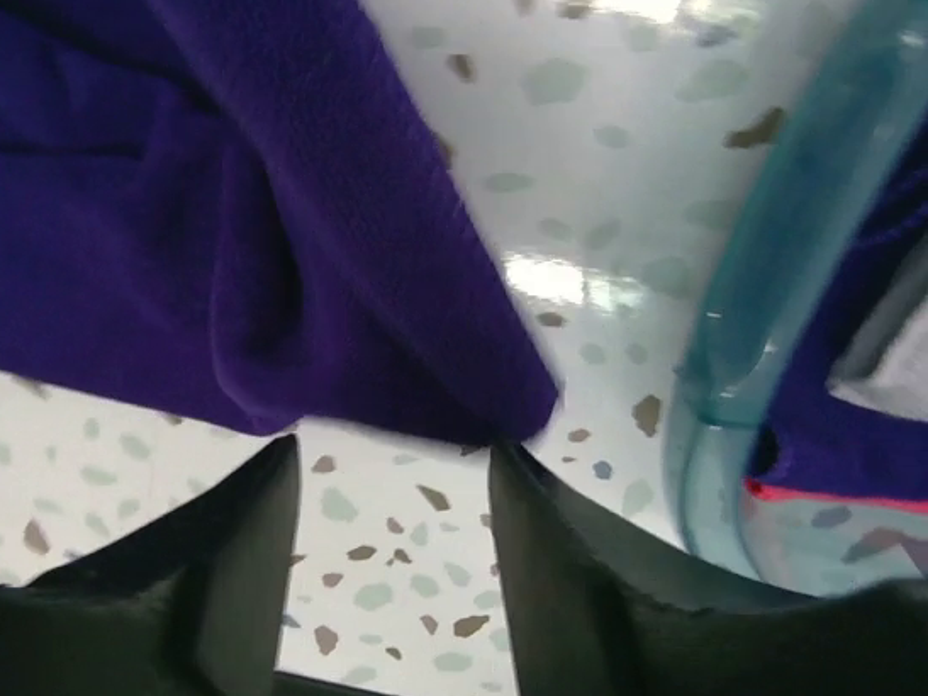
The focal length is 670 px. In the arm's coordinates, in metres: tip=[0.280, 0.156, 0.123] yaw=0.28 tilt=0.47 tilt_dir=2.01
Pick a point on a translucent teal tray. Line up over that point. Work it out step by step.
Translucent teal tray: at (850, 129)
Where the gripper would land: (397, 422)
Error right in the picture ≈ 0.098 m
Error up in the picture ≈ 0.068 m
Picture right, in the arm's axes = (cos(yaw), sin(yaw)) = (cos(0.28), sin(0.28)) = (0.961, 0.276)
Picture up, in the arm's axes = (-sin(yaw), cos(yaw)) = (-0.276, 0.961)
Move = error right · picture right + error up · picture up = 0.098 · (0.961, 0.276) + 0.068 · (-0.276, 0.961) = (0.075, 0.092) m
Target = tip + move = (0.280, 0.156) + (0.075, 0.092) = (0.355, 0.248) m
Length of the move = √(0.075² + 0.092²) = 0.119 m
Already lined up (within 0.02 m)? 0.119 ≥ 0.02, so no
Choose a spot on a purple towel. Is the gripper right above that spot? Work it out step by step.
Purple towel: at (187, 206)
Where the gripper would land: (397, 422)
Error right in the picture ≈ -0.082 m
Error up in the picture ≈ 0.035 m
Picture right, in the arm's axes = (cos(yaw), sin(yaw)) = (cos(0.28), sin(0.28)) = (0.961, 0.276)
Picture up, in the arm's axes = (-sin(yaw), cos(yaw)) = (-0.276, 0.961)
Move = error right · picture right + error up · picture up = -0.082 · (0.961, 0.276) + 0.035 · (-0.276, 0.961) = (-0.088, 0.011) m
Target = tip + move = (0.280, 0.156) + (-0.088, 0.011) = (0.192, 0.167) m
Length of the move = √((-0.088)² + 0.011²) = 0.089 m
Lined up (within 0.02 m)? 0.089 ≥ 0.02, so no
